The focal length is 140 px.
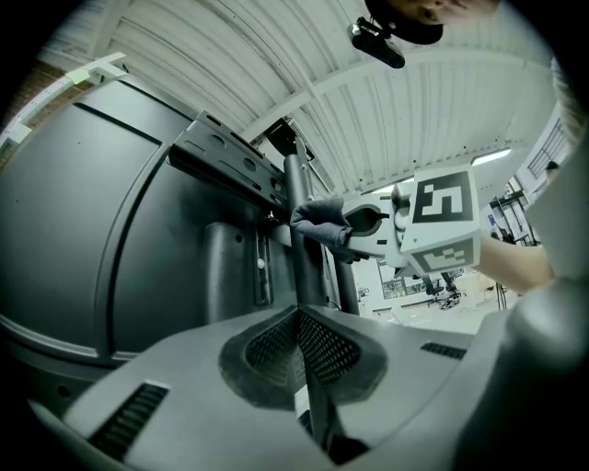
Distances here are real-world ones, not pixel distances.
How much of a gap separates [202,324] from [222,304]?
3.9cm

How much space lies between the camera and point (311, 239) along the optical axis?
0.220 meters

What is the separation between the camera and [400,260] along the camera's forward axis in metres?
0.122

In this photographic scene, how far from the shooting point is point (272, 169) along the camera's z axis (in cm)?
27.9

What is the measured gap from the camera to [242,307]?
179 millimetres

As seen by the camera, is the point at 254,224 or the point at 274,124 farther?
the point at 274,124

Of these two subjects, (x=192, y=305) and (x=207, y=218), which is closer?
(x=192, y=305)

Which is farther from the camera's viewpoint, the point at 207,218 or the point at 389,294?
the point at 389,294

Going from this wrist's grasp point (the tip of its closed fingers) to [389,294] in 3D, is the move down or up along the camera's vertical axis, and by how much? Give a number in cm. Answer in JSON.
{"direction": "down", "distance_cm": 205.4}

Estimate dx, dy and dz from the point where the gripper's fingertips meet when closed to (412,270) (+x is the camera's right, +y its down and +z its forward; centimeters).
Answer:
(12.4, -1.6, 1.5)

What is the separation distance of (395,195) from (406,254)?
0.235 ft

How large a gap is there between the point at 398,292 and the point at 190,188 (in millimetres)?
6005

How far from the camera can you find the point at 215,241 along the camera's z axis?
0.634 ft

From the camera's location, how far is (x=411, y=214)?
104 mm

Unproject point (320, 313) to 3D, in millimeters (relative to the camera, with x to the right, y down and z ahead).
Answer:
(20, 56, 95)

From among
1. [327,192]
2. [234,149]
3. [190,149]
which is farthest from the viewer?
[327,192]

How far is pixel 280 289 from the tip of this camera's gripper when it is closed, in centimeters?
15.0

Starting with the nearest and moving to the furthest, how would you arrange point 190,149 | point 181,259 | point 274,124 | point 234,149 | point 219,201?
point 190,149, point 181,259, point 234,149, point 219,201, point 274,124

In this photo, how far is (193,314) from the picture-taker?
147mm

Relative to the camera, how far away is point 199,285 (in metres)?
0.167

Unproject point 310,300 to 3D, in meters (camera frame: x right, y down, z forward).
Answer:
(0.023, 0.089, 0.187)

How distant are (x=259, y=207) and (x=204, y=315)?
184 millimetres

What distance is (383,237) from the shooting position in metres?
0.147

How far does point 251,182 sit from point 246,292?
171 mm

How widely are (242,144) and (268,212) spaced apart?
0.135 meters

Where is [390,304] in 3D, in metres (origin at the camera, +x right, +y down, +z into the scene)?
(3.470, 2.434, 4.130)

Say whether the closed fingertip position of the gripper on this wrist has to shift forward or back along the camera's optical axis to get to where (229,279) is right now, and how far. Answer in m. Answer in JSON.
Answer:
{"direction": "forward", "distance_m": 0.072}
